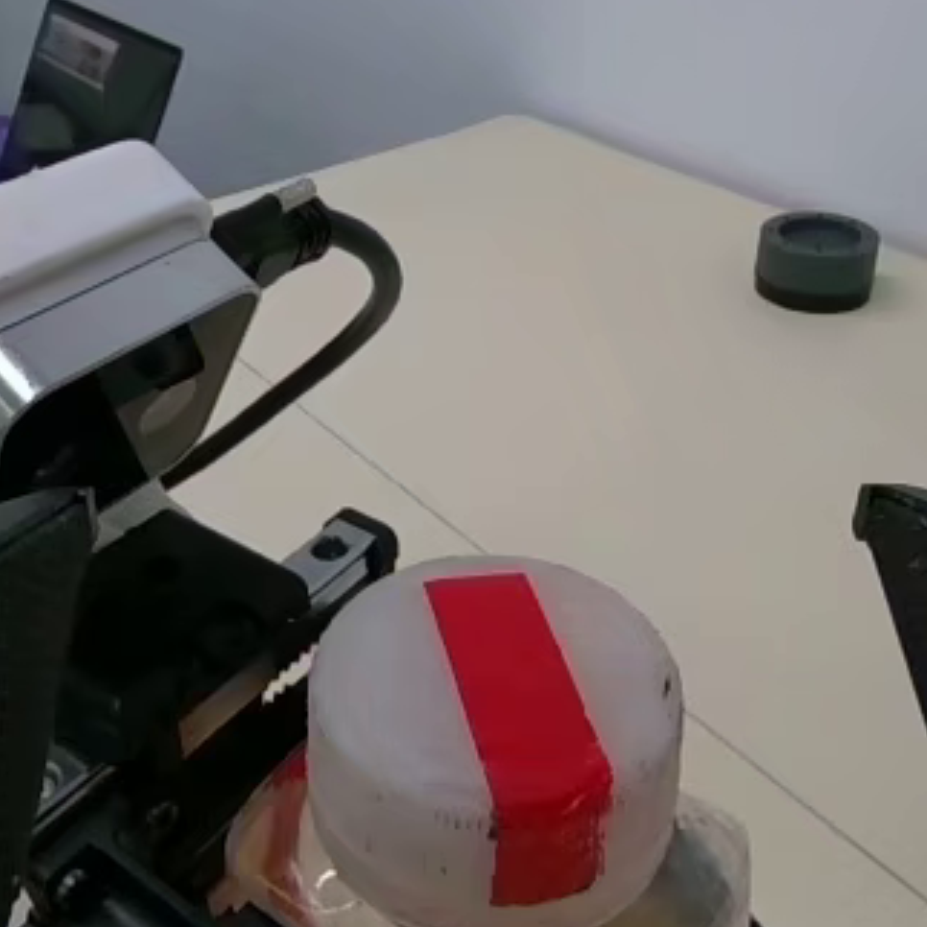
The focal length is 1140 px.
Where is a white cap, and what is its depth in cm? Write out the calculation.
Position in the image: (496, 718)
Opposite edges: (309, 755), (677, 755)
Apparent size = 677 − 309 = 368 px
Actual size ≈ 3.9 cm
Distance = focal length × actual size / apparent size = 1140 × 3.9 / 368 = 12.1 cm
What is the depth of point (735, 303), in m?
0.604
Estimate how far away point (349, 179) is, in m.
0.796
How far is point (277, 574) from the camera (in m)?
0.169
